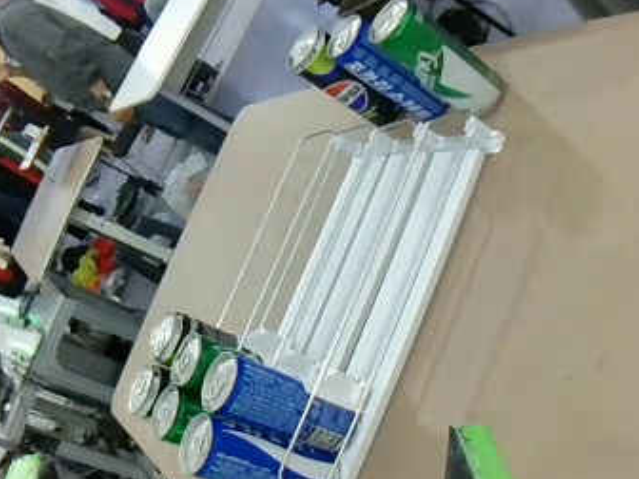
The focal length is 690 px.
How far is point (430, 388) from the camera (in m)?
0.549
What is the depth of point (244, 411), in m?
0.535
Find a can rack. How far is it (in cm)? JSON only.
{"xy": [348, 297], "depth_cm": 68.8}
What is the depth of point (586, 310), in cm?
45.0
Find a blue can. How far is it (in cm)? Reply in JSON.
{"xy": [352, 50], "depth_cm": 63.5}
